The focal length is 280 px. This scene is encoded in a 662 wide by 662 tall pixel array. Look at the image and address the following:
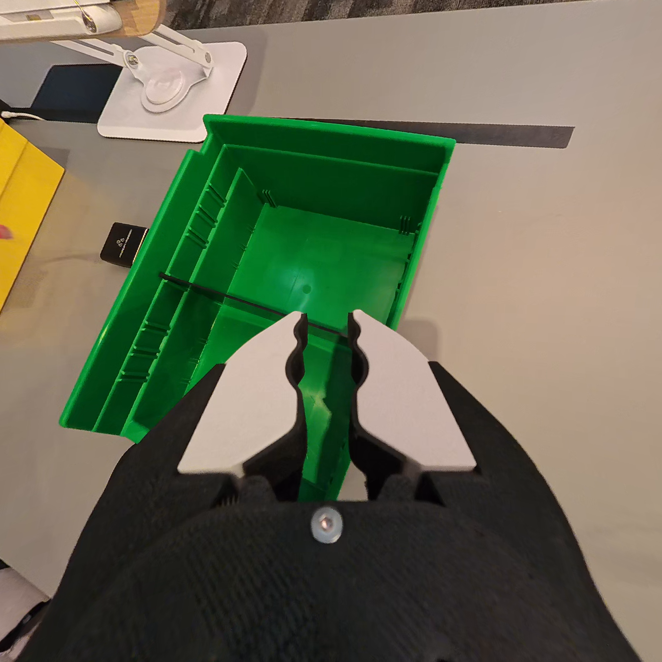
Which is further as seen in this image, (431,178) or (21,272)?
(21,272)

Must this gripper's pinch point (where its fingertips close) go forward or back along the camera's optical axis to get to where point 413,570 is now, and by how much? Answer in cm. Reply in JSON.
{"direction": "back", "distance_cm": 10.0}

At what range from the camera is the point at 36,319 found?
1.256 feet

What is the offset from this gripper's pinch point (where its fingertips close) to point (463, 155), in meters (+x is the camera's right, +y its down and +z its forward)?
(0.139, -0.175, 0.143)

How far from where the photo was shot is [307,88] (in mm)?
355

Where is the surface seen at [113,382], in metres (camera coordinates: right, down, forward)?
(-0.183, 0.044, 0.233)

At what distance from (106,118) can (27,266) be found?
0.26m

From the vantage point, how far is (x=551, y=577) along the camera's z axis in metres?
0.05

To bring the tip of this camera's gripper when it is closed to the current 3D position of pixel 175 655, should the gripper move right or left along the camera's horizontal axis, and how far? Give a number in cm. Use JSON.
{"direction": "left", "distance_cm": 1.9}

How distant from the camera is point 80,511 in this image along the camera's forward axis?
30.6cm

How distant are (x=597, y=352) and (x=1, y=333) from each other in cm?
70.3

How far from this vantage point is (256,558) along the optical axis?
0.151ft

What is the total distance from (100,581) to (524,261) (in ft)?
1.04

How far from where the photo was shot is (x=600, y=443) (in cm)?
21.4

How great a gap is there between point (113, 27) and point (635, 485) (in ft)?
1.88

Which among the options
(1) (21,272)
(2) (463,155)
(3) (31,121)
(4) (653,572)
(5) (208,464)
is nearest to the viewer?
(5) (208,464)

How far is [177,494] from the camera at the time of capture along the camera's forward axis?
0.06 m

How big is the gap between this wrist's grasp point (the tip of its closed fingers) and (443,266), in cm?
17.6

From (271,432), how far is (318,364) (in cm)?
20.4

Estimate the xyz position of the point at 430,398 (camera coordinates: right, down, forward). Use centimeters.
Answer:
(2.9, 2.0, 8.1)

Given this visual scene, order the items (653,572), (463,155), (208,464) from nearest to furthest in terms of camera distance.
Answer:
(208,464), (653,572), (463,155)

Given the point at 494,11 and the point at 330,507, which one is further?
the point at 494,11

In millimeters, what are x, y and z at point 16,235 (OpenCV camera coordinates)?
(-449, -136, 396)

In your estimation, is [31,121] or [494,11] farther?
[31,121]

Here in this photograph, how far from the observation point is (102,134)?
1.393 ft

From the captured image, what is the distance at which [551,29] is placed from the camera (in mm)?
294
